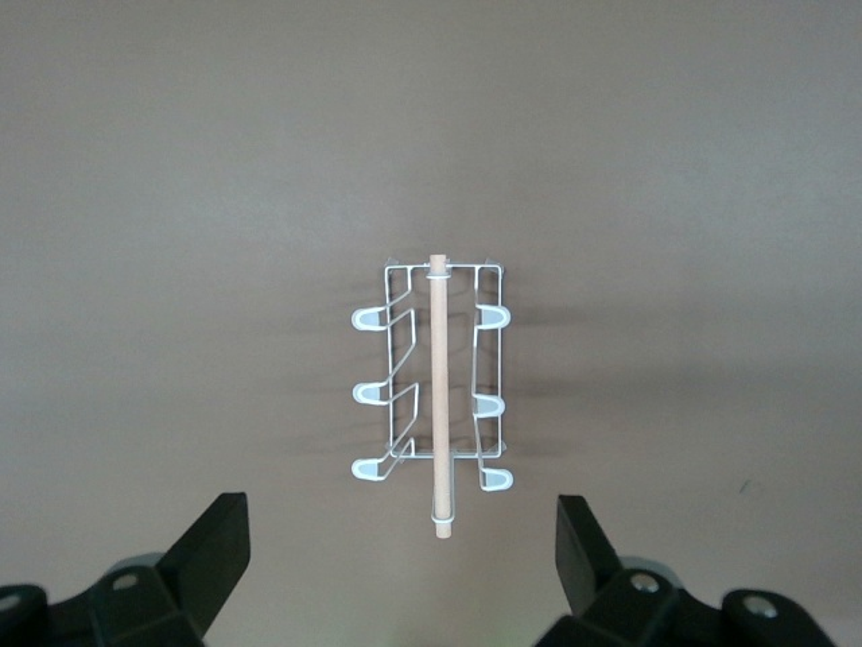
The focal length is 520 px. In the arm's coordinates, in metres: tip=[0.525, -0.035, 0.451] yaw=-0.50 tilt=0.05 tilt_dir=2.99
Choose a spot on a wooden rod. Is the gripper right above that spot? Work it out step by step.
Wooden rod: at (438, 259)
Spot straight below the gripper: (439, 368)
Gap right in the picture ≈ 0.001 m
Gap up in the picture ≈ 0.090 m
Picture right, in the arm's axes = (cos(yaw), sin(yaw)) = (cos(-0.50), sin(-0.50)) = (0.878, -0.479)
Picture up, in the arm's axes = (-sin(yaw), cos(yaw)) = (0.479, 0.878)
Move = gap right × picture right + gap up × picture up = 0.001 × (0.878, -0.479) + 0.090 × (0.479, 0.878) = (0.044, 0.079) m
Goal = tip + move = (0.525, -0.035) + (0.044, 0.079) = (0.569, 0.044) m
Length of the move = √(0.044² + 0.079²) = 0.090 m
Lined up (within 0.02 m)? 0.090 ≥ 0.02, so no
